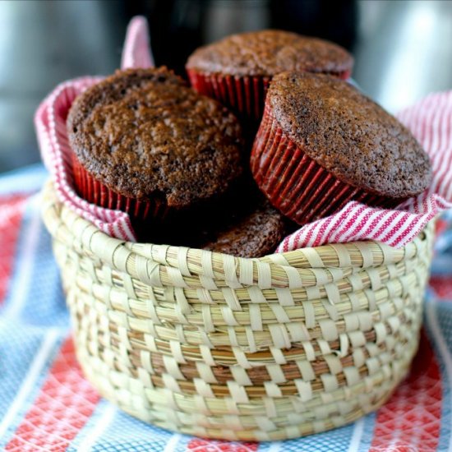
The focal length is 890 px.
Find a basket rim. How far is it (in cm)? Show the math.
Position in the image: (225, 261)
Opposite edges: (48, 228), (416, 255)
Span in the image = √((416 − 48)² + (255 − 228)²) = 369 px
Physical span ≈ 14.0 cm
Depth = focal length × physical span / span in the image = 890 × 14.0 / 369 = 33.8 cm
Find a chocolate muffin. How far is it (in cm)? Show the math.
Position in the image: (333, 149)
Opposite edges: (260, 128), (430, 179)
Span in the image = √((430 − 260)² + (179 − 128)²) = 177 px
Physical span ≈ 7.1 cm
Depth = focal length × physical span / span in the image = 890 × 7.1 / 177 = 35.7 cm
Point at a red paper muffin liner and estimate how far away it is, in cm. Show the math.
Position in the image: (239, 90)
Opposite edges: (191, 85), (346, 79)
Span in the image = √((346 − 191)² + (85 − 79)²) = 155 px
Physical span ≈ 7.1 cm
Depth = focal length × physical span / span in the image = 890 × 7.1 / 155 = 40.8 cm
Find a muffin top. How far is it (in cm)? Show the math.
Position in the image: (154, 138)
Opposite edges: (71, 110), (240, 164)
Span in the image = √((240 − 71)² + (164 − 110)²) = 177 px
Physical span ≈ 7.5 cm
Depth = focal length × physical span / span in the image = 890 × 7.5 / 177 = 37.7 cm
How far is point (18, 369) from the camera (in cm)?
42.5
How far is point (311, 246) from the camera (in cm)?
34.3
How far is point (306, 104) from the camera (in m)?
0.359
